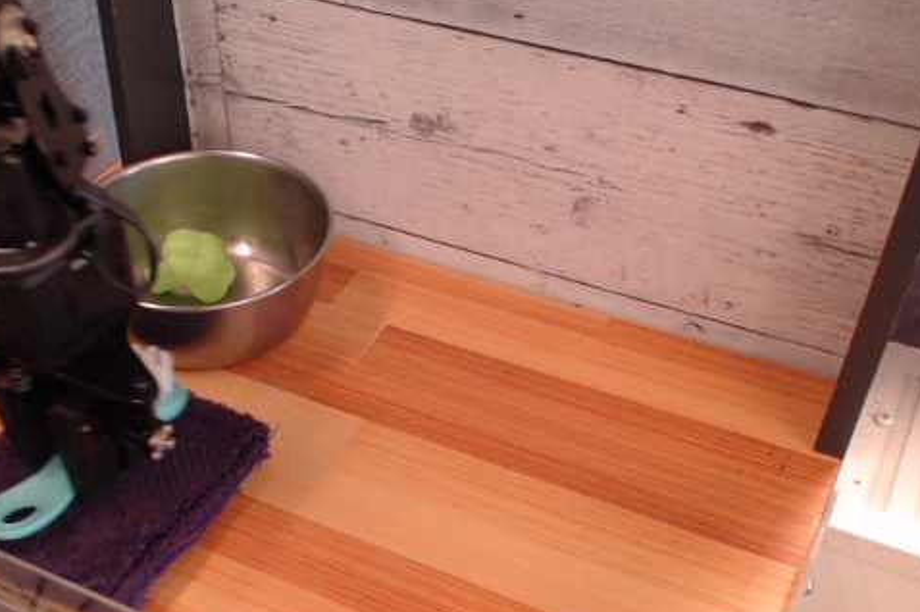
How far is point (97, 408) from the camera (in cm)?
40.5
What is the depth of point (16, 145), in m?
0.35
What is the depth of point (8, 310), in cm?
38.8
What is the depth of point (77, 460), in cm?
42.2
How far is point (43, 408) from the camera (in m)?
0.45
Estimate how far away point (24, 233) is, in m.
0.36
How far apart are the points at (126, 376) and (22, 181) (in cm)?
7.3
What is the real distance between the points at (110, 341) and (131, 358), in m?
0.01
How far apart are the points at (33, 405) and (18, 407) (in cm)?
0.9
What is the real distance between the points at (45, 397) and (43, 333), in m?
0.04
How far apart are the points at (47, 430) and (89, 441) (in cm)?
5.1
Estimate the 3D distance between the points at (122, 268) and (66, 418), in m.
0.06
